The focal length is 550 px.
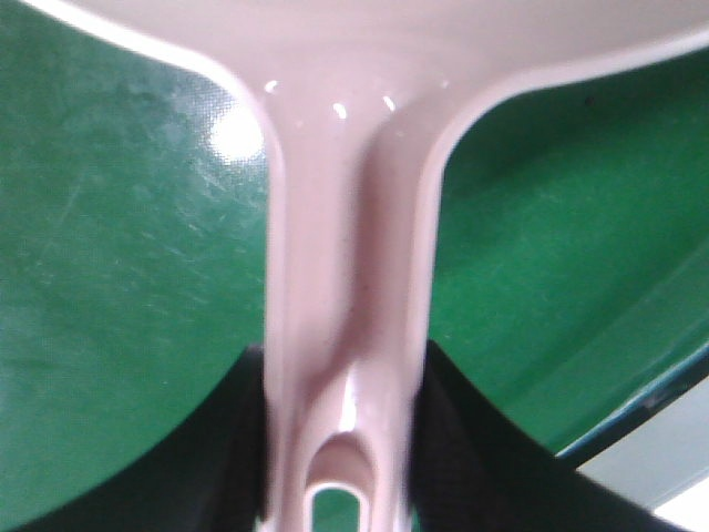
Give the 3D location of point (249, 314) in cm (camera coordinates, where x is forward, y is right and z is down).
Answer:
(22.0, -3.7, 2.9)

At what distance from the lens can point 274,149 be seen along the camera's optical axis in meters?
0.105

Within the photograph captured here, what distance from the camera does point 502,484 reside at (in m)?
0.068

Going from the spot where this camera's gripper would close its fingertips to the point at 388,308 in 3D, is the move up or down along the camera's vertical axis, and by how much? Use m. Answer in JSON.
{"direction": "up", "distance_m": 0.018}

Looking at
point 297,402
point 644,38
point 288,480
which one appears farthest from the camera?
point 644,38

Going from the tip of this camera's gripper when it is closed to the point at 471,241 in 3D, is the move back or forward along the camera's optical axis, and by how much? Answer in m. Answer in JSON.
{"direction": "forward", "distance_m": 0.073}

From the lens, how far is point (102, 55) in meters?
0.170

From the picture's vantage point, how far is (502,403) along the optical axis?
0.756 ft

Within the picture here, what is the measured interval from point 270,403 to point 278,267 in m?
0.032

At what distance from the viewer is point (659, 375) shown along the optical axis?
0.209 m

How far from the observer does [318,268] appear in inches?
4.06

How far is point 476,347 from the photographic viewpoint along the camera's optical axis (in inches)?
8.58

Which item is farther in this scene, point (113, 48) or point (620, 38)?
point (113, 48)

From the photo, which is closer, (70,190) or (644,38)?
(644,38)

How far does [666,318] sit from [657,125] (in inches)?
2.97

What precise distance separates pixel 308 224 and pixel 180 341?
0.151m

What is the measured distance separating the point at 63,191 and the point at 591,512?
7.63 inches

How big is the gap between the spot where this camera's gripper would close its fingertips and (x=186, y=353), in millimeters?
135

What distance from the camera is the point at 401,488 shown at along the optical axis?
0.102 metres

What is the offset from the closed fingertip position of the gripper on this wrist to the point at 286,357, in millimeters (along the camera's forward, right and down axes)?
(-7, -11, -6)

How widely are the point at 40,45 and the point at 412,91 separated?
127 mm

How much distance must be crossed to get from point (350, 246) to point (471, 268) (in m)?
0.106

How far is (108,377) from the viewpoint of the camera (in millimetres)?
253

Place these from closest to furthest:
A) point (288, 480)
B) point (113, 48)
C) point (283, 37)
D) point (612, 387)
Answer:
point (288, 480) < point (283, 37) < point (113, 48) < point (612, 387)

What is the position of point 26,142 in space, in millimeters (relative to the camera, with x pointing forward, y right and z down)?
(189, -108, -34)

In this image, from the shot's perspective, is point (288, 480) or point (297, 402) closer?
point (288, 480)

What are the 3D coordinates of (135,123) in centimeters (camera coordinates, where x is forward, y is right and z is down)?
(18.1, -6.8, -3.9)
